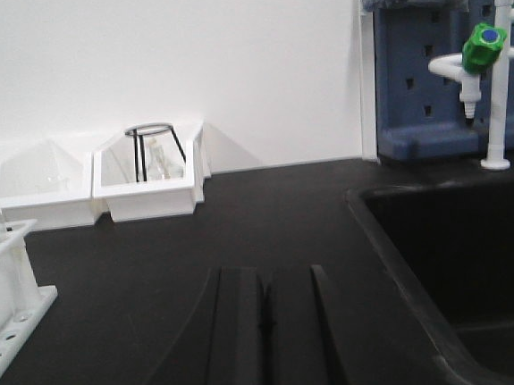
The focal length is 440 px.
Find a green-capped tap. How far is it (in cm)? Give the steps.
Location: (484, 47)
Endpoints: (467, 41), (497, 57)
Size in pixels = √((497 - 467)² + (57 - 41)²) = 34 px
Physical size ≈ 3.9 cm
Depth = focal length × physical size / size in pixels = 440 × 3.9 / 34 = 50.5 cm
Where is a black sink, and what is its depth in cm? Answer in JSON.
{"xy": [478, 275], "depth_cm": 75.4}
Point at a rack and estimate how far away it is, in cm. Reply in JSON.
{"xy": [0, 306], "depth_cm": 42.9}
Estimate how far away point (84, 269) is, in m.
0.578
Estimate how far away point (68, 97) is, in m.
0.864
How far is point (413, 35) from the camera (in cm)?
81.7
